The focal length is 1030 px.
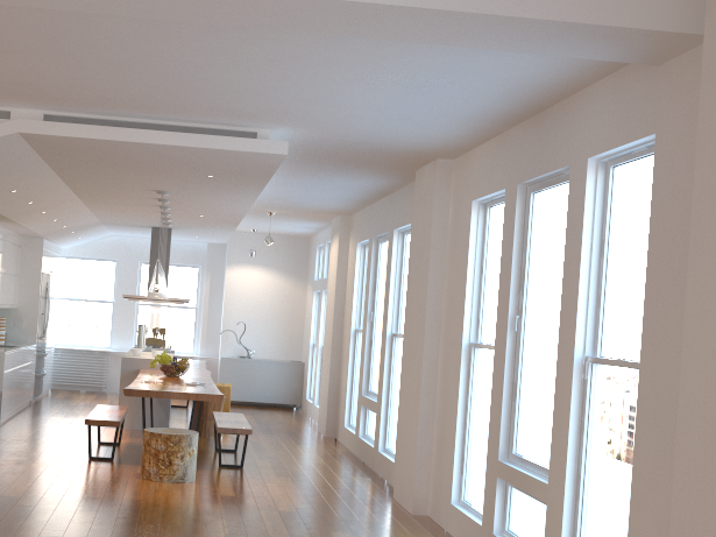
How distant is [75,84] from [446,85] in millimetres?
2170

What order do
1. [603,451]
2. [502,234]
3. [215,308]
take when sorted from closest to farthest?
[603,451] < [502,234] < [215,308]

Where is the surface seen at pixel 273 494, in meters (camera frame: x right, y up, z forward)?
(-0.68, -1.81, 8.19)

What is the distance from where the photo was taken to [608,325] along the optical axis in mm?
5198

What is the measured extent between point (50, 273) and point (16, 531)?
29.8 feet

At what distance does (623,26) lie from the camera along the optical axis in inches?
161

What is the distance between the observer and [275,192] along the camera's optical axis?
423 inches

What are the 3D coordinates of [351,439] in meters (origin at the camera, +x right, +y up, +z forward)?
(-0.08, -1.90, 11.41)

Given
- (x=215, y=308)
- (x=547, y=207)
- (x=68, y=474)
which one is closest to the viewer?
(x=547, y=207)

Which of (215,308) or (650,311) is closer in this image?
(650,311)

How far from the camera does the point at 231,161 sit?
7463 mm

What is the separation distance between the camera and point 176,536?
6.38 metres

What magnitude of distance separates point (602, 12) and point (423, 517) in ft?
15.3

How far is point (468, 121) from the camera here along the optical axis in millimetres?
6477

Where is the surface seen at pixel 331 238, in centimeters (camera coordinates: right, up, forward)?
(-35, 39, 1326)

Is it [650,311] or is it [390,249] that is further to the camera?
[390,249]

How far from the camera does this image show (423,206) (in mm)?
8282

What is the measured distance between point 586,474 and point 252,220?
9460 millimetres

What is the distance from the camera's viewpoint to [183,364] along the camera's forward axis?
1074 centimetres

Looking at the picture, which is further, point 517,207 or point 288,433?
point 288,433

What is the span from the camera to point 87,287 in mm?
16517

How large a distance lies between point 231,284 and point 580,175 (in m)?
11.3

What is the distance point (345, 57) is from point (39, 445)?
6.27 meters
